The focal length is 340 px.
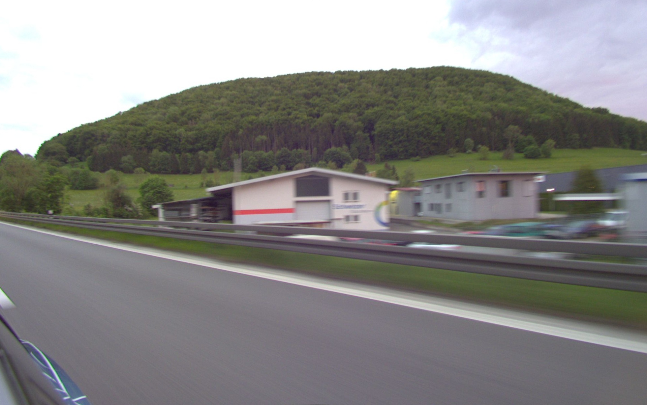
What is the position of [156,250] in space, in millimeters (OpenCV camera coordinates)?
(-5633, 1652, 11720)

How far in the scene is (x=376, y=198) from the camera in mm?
45980

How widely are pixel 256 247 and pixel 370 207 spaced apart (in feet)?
125

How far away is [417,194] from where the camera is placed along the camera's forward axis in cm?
6872

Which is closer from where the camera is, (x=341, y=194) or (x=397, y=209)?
(x=341, y=194)

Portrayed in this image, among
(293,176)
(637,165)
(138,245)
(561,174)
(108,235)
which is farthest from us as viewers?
(561,174)

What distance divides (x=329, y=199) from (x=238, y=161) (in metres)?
19.0

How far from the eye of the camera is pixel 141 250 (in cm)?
1192

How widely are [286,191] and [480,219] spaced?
2953 cm

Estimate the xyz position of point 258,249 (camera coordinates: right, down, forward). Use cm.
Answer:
(-164, 127, 917)

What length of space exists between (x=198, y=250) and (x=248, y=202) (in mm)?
33351

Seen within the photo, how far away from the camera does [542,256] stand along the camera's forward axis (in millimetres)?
4511

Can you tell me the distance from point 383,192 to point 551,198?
53.1 meters

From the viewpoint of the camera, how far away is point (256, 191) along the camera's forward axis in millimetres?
43418

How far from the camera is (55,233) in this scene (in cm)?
2064

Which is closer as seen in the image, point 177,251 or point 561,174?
point 177,251

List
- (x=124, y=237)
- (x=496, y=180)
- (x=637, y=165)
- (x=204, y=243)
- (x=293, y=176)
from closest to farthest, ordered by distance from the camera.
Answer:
1. (x=204, y=243)
2. (x=124, y=237)
3. (x=293, y=176)
4. (x=496, y=180)
5. (x=637, y=165)

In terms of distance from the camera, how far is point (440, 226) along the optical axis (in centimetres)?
4904

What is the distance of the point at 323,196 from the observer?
4491cm

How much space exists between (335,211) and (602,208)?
3375 centimetres

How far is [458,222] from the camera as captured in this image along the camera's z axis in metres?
51.3

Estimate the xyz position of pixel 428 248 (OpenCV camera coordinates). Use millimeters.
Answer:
(1824, 767, 5594)
